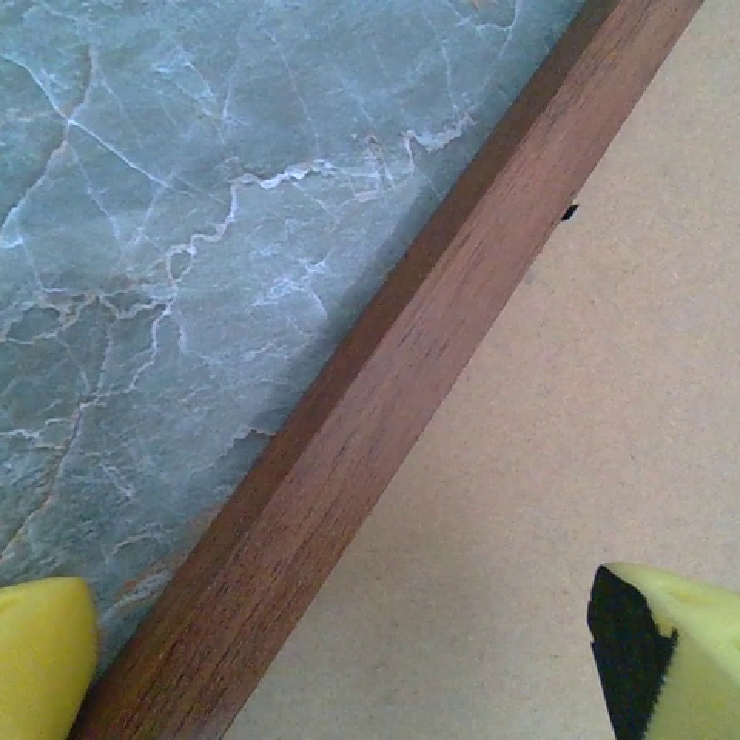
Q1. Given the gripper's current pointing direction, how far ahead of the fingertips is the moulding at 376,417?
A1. 1.2 cm along the approach axis.

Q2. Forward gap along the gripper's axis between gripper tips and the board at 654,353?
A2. Estimated 5.8 cm.

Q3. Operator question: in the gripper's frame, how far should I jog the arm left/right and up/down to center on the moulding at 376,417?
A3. It's 0.5 cm to the right and 2.5 cm up in the gripper's frame.

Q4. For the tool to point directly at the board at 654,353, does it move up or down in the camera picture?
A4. Go up.

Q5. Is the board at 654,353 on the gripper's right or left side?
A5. Right, no doubt.

